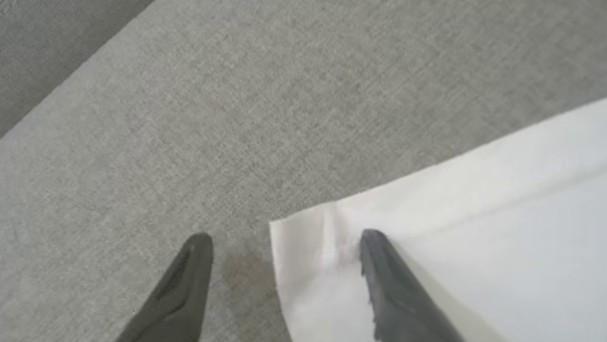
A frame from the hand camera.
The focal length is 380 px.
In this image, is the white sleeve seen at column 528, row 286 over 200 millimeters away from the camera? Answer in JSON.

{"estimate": false}

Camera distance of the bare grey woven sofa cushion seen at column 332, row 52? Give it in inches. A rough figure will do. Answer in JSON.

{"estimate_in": 5}

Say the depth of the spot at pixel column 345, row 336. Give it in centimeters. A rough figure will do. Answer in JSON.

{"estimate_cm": 9}

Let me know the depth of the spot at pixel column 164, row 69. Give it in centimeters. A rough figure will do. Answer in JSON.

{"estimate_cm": 14}

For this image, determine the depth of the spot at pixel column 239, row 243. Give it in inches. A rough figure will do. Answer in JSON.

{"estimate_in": 4}

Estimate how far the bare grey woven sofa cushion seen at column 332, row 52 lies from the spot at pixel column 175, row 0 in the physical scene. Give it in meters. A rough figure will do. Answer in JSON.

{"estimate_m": 0.08}

